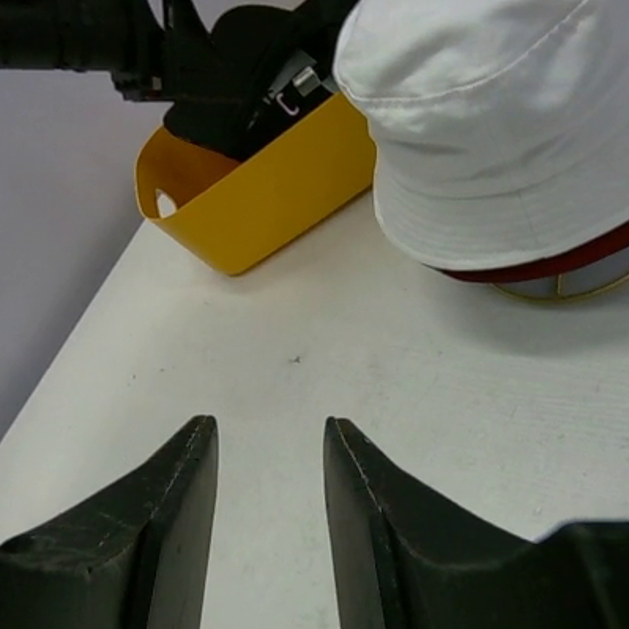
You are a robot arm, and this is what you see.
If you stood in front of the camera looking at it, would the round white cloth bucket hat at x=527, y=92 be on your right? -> no
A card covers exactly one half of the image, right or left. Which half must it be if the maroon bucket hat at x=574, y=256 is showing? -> left
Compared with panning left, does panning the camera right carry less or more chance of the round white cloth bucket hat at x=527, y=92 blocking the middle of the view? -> more
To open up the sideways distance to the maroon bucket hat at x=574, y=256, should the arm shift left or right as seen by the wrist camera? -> left
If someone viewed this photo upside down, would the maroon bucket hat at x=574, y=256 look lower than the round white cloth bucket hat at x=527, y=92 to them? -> no
